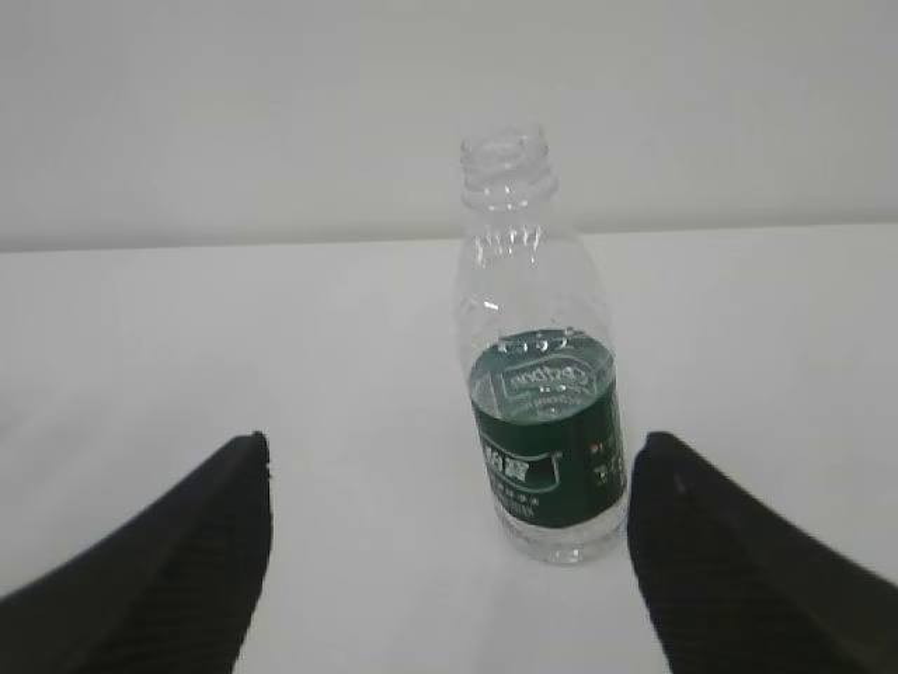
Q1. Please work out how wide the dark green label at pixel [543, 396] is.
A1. 53 millimetres

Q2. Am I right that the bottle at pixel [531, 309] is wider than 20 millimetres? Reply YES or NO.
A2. YES

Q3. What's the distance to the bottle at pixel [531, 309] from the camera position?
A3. 246 millimetres

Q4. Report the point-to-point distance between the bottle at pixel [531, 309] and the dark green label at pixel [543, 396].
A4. 33 millimetres

